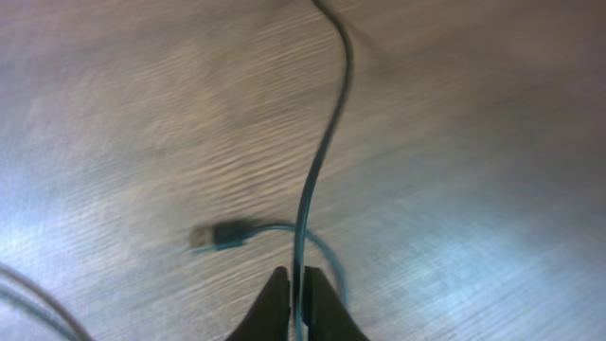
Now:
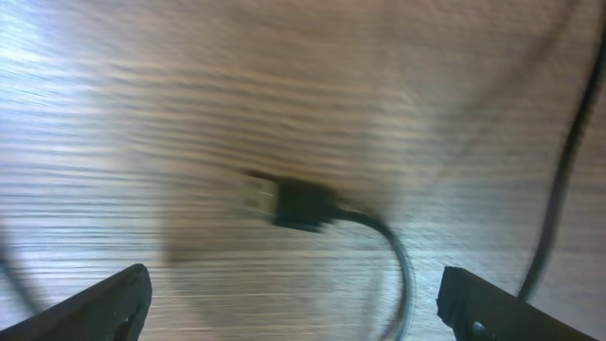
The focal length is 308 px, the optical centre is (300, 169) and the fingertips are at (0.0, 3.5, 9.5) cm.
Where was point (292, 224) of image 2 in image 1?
[224, 245]
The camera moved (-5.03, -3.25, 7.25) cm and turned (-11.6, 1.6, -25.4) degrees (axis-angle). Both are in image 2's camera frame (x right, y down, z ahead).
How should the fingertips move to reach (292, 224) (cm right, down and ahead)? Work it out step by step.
Match in image 1: (224, 245)
Lens distortion: small
Without the rotation = (224, 245) rotated by (11.6, -1.6, 25.4) degrees = (205, 142)
Shift in x = 205 − 292 = -87 px
Pixels from centre = 205 − 300 = -95 px
Depth = (focal length × move right − pixels from centre × move ahead) ÷ shift = (308 × (-5.03) − (-95) × 7.25) ÷ (-87) = (-1549.24 − (-688.75)) ÷ (-87) = -860.49 ÷ (-87) = 9.9 cm
Right of the camera = (x − centre x) × depth ÷ focal length = (292 − 300) × 9.9 ÷ 308 = -0.3 cm
Down from the camera = (y − centre y) × depth ÷ focal length = (224 − 169) × 9.9 ÷ 308 = 1.8 cm
From the fingertips = (right, down, depth) − fingertips = (-0.3, 1.8, 9.9) − (0.0, 3.5, 9.5) = (-0.3, -1.7, 0.4) cm
Would closing now pinch that exact spot? maybe
